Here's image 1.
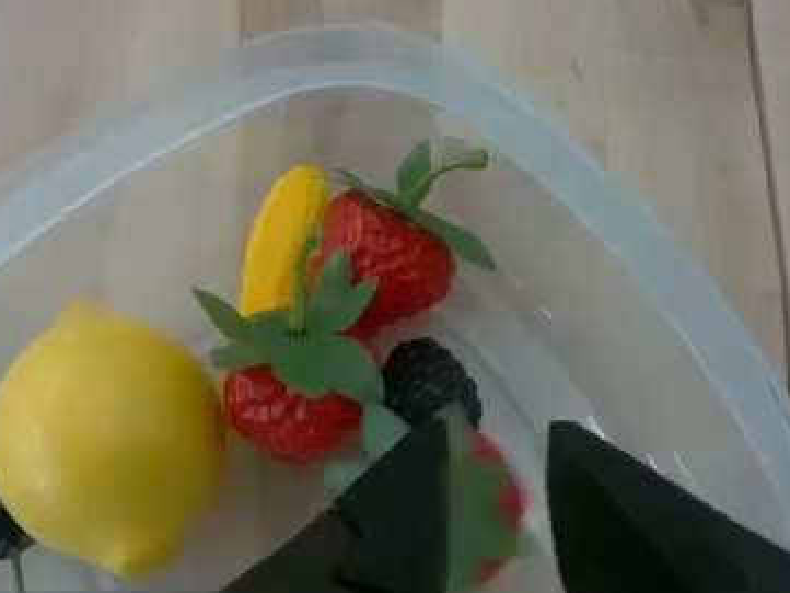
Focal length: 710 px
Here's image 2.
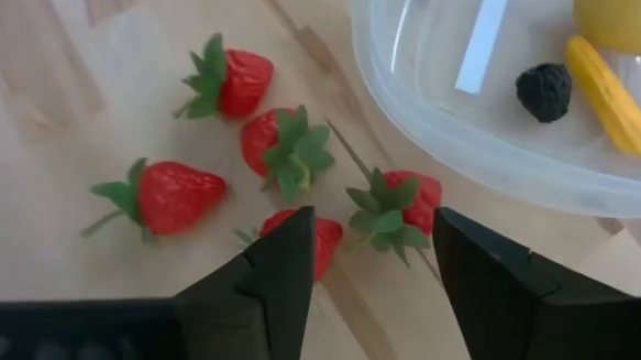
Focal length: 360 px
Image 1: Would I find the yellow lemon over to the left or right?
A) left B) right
A

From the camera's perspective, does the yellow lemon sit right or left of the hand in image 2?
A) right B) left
A

